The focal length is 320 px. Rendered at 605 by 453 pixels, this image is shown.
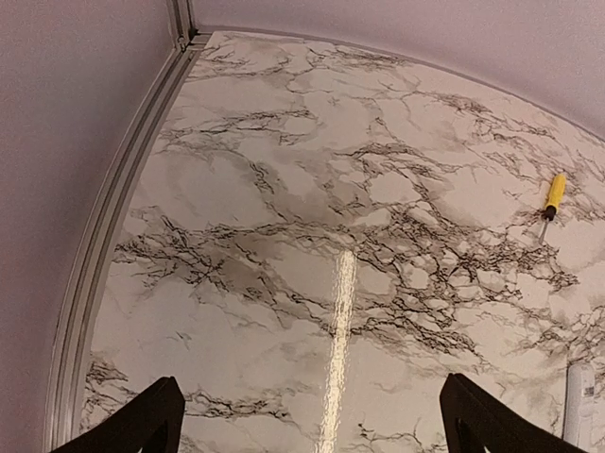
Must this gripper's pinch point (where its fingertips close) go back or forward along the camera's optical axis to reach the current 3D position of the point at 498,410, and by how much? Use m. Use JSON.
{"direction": "back", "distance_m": 0.029}

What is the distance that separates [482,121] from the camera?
39.5cm

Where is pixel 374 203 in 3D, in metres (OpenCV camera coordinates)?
(0.067, -0.030, 0.319)

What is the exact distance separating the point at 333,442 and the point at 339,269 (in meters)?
0.15

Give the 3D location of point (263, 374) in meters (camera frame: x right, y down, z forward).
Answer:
(-0.038, 0.117, 0.246)

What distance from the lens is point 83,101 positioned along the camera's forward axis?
0.852 feet

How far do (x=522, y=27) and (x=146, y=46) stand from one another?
557 mm

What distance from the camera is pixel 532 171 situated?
1.223 feet

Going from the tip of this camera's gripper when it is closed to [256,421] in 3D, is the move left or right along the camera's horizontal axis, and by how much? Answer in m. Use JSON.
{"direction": "left", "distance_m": 0.044}

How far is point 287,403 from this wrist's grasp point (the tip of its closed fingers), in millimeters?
172

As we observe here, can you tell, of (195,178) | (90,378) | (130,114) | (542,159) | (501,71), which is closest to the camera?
(90,378)

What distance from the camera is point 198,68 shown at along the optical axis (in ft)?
1.21

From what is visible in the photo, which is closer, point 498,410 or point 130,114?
point 498,410

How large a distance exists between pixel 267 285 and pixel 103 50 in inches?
12.49

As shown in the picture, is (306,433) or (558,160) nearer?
(306,433)

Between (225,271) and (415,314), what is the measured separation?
17.8cm

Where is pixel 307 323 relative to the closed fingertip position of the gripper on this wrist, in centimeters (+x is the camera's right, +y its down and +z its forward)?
(-0.2, 2.4, 17.4)

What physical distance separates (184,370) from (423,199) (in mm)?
288

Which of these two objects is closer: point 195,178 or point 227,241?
point 227,241

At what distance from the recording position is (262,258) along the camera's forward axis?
284 mm

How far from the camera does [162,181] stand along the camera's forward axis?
303 millimetres

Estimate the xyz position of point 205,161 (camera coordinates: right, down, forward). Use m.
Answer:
(-0.107, -0.074, 0.316)

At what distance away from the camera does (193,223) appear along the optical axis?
0.949ft

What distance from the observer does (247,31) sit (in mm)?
419

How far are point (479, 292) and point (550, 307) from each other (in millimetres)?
114

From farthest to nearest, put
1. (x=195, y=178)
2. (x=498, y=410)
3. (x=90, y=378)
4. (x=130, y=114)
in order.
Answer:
(x=130, y=114), (x=195, y=178), (x=90, y=378), (x=498, y=410)

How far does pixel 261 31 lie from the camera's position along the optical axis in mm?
419
